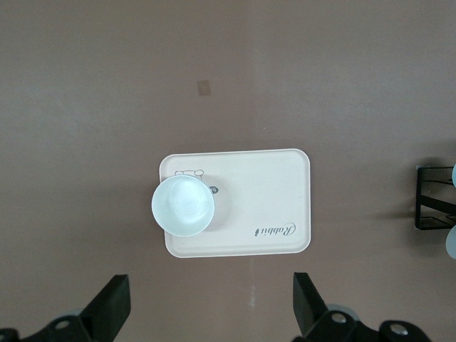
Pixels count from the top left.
**Question:** Please report the left/right offset of the tray at [260, 188] from the gripper. I need it in centimeters.
**Answer:** 7.2 centimetres to the right

**Question:** The white bowl at [182, 199] is to the right of the end effector, true?
**Answer:** Nope

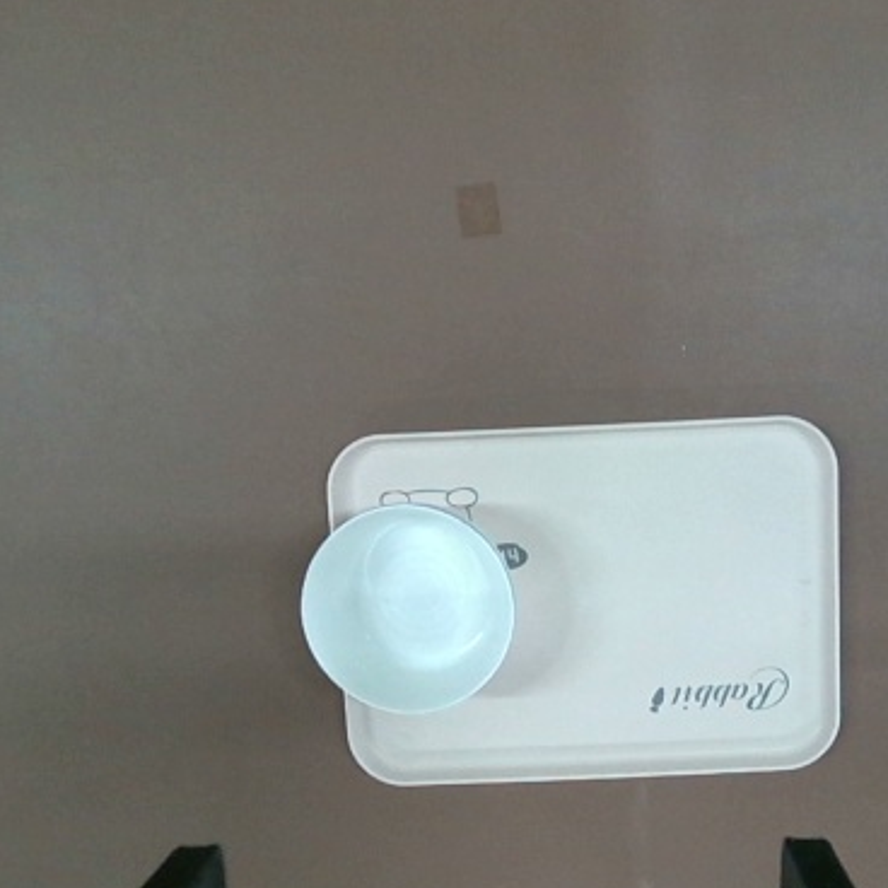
**Question:** Please report the left/right offset of the tray at [669, 548] from the gripper. I need it in centimeters.
**Answer:** 7.2 centimetres to the right

**Question:** The white bowl at [406, 589] is to the right of the end effector, true?
**Answer:** Nope

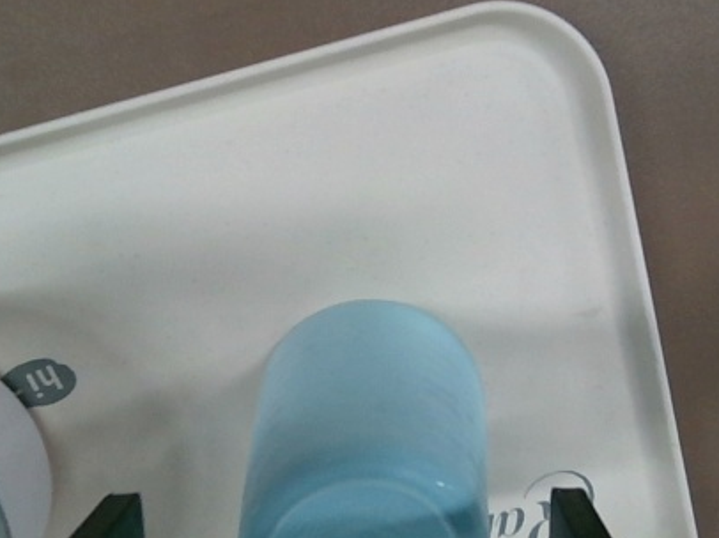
**Question:** Please report the left/right offset of the light blue cup at [362, 530] from the gripper. I need it in centimeters.
**Answer:** 0.4 centimetres to the right

**Question:** The tray at [123, 255] is to the right of the end effector, true?
**Answer:** Nope

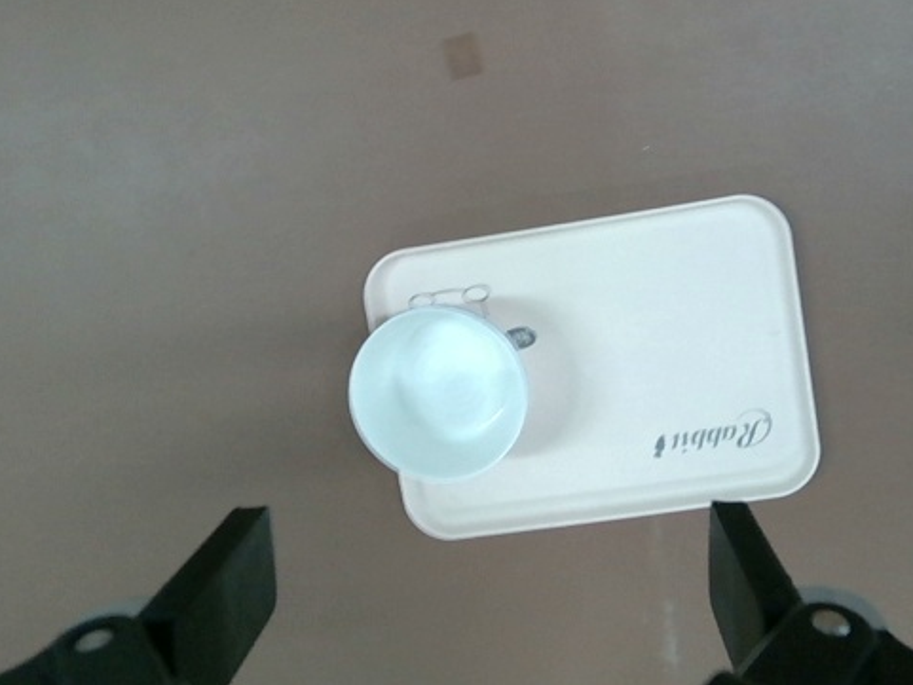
**Question:** Please report the left/right offset of the cup at [435, 374] from the gripper. I need it in centimeters.
**Answer:** 6.6 centimetres to the left

**Question:** The tray at [669, 363] is to the right of the end effector, true?
**Answer:** Yep

